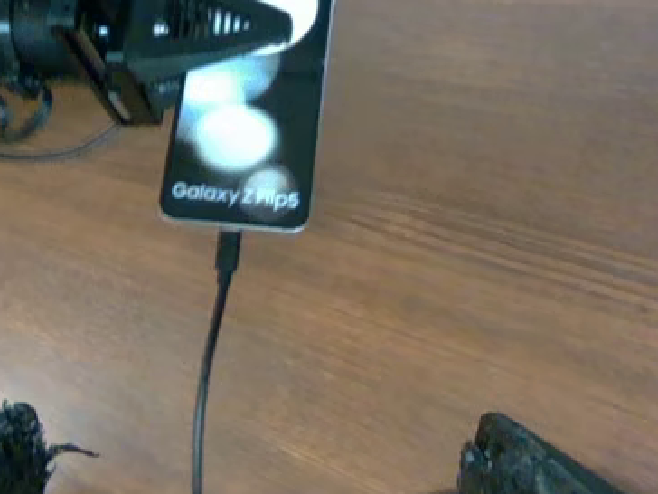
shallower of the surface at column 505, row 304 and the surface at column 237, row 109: surface at column 237, row 109
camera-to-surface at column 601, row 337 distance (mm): 388
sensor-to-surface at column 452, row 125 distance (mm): 500
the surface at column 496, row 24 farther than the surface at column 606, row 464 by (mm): 197
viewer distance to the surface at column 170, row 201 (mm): 282
